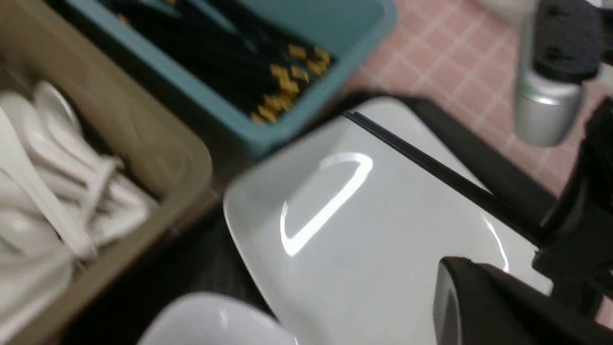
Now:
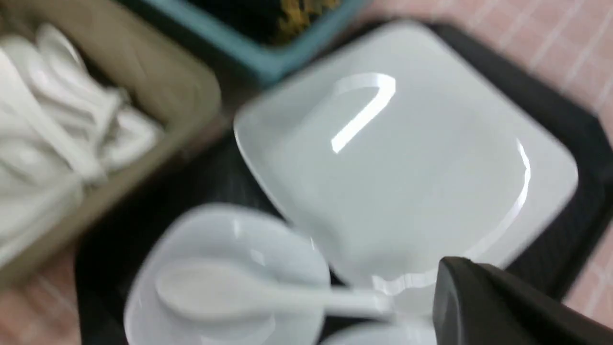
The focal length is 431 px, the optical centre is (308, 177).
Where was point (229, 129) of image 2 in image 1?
[218, 204]
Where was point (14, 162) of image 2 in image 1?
[3, 231]
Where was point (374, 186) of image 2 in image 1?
[355, 270]
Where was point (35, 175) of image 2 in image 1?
[22, 246]
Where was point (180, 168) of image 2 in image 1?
[166, 243]
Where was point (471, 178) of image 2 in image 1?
hidden
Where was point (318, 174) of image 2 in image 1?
[301, 255]
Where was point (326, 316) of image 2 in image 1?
out of view
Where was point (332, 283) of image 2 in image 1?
out of view
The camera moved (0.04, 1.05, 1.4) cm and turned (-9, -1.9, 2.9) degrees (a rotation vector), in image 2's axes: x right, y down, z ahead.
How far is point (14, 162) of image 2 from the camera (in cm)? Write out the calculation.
Same point in image 1: (3, 231)
Lens distortion: small
Without the rotation = (3, 231) rotated by (9, 1.9, -2.9) degrees = (28, 177)
Disparity in y = 177 − 162 = 15 px
Pixels from centre = 177 − 177 = 0 px
Depth = (focal length × move down − pixels from centre × move ahead) / disparity = (431 × 1.05 − 0 × 1.4) / 15 = (452.55 − 0) / 15 = 452.55 / 15 = 30.2 cm
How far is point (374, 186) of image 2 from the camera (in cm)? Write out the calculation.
Same point in image 1: (355, 270)
Lens distortion: small
Without the rotation = (355, 270) rotated by (9, 1.9, -2.9) degrees = (371, 198)
Disparity in y = 198 − 186 = 12 px
Pixels from centre = 198 − 177 = 21 px
Depth = (focal length × move down − pixels from centre × move ahead) / disparity = (431 × 1.05 − 21 × 1.4) / 12 = (452.55 − 29.4) / 12 = 423.15 / 12 = 35.3 cm
